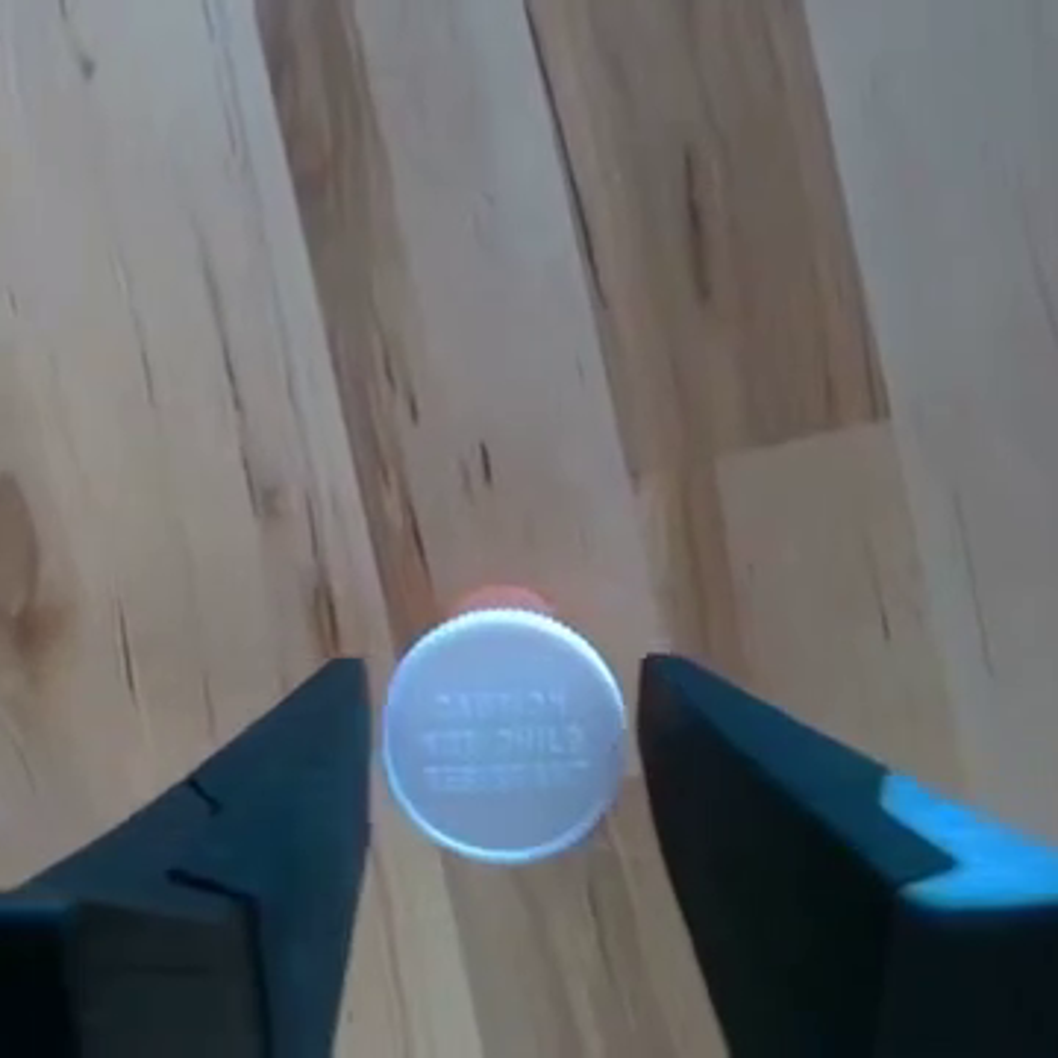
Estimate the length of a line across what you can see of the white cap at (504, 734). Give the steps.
Physical span ≈ 2.6 cm
Endpoints: (504, 609), (504, 862)
Span in the image = 862 − 609 = 253 px
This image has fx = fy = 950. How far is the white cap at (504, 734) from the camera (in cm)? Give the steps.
Depth = focal length × physical span / span in the image = 950 × 2.6 / 253 = 9.8 cm
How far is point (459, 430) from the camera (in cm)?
15.6
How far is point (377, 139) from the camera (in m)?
0.15
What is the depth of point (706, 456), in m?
0.15
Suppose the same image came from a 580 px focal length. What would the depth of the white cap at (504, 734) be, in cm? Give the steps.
Depth = focal length × physical span / span in the image = 580 × 2.6 / 253 = 6.0 cm
